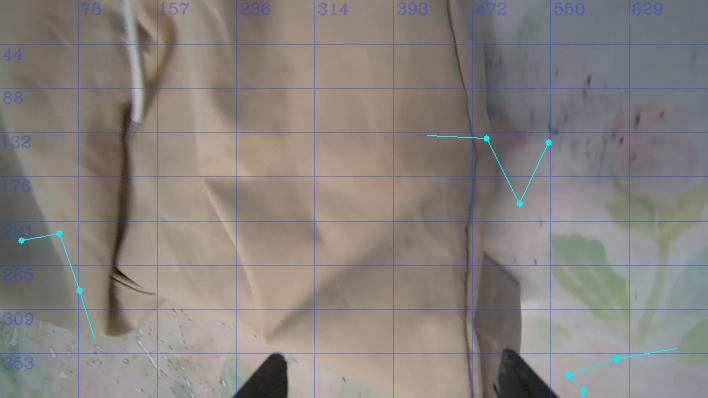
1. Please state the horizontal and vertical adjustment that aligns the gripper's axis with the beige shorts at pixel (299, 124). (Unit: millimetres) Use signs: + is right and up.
[-43, 47]
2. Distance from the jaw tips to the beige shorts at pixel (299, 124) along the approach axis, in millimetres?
93
